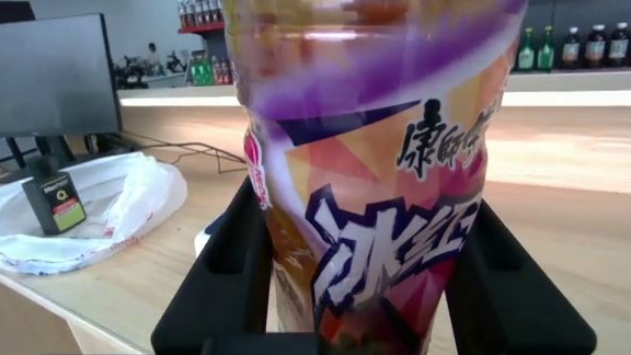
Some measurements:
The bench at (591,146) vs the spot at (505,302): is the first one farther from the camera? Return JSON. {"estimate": true}
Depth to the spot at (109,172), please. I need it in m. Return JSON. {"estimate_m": 0.715}
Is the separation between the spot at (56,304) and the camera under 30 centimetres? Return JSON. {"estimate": false}
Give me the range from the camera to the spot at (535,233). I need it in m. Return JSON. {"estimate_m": 0.435}
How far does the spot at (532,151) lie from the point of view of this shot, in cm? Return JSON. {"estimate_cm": 51.2}
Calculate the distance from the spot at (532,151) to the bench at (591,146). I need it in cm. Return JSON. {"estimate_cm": 7.0}
